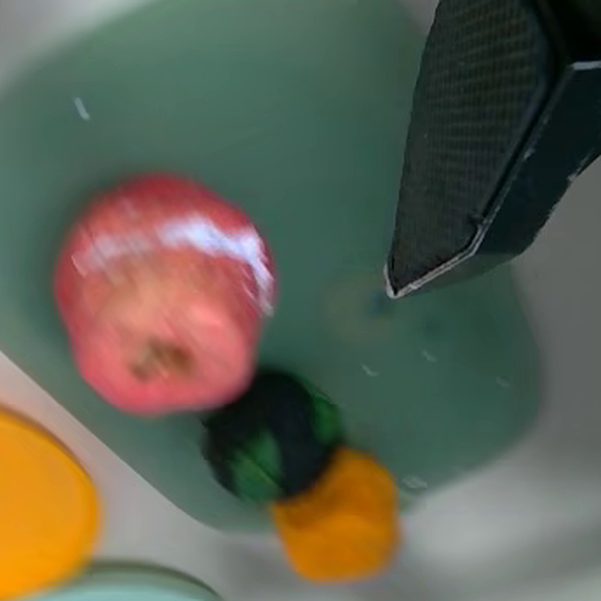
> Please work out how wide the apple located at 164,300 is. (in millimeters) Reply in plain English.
The apple located at 164,300 is roughly 73 mm across.
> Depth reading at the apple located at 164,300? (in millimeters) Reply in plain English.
By my estimate, the apple located at 164,300 is 210 mm from the camera.
